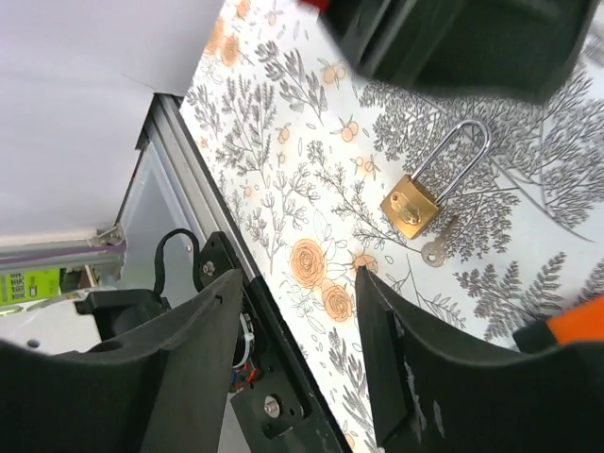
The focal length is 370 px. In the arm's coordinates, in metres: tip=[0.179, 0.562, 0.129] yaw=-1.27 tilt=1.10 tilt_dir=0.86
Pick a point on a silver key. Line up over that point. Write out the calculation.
Silver key: pixel (432, 252)
Going straight down, the gripper lands at: (427, 260)
Gap right in the picture ~ 0.003 m
Gap up in the picture ~ 0.004 m
Picture right, in the arm's axes = (cos(yaw), sin(yaw)) = (cos(-1.27), sin(-1.27)) = (0.296, -0.955)
Picture up, in the arm's axes = (-sin(yaw), cos(yaw)) = (0.955, 0.296)
Move = gap right * picture right + gap up * picture up = 0.003 * (0.296, -0.955) + 0.004 * (0.955, 0.296) = (0.005, -0.002) m
New position = tip + move = (0.179, 0.562) + (0.005, -0.002) = (0.184, 0.560) m
Distance to move = sqrt(0.005**2 + (-0.002)**2) = 0.005 m
Lined up before moving (within 0.02 m)? 0.005 < 0.02, so yes
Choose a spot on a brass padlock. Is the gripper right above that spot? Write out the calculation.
Brass padlock: pixel (410, 207)
Going straight down, the gripper lands at: (427, 260)
Gap right in the picture ~ -0.005 m
Gap up in the picture ~ 0.032 m
Picture right, in the arm's axes = (cos(yaw), sin(yaw)) = (cos(-1.27), sin(-1.27)) = (0.296, -0.955)
Picture up, in the arm's axes = (-sin(yaw), cos(yaw)) = (0.955, 0.296)
Move = gap right * picture right + gap up * picture up = -0.005 * (0.296, -0.955) + 0.032 * (0.955, 0.296) = (0.029, 0.014) m
New position = tip + move = (0.179, 0.562) + (0.029, 0.014) = (0.208, 0.576) m
Distance to move = sqrt(0.029**2 + 0.014**2) = 0.032 m
Lined up (within 0.02 m)? 0.032 >= 0.02, so no
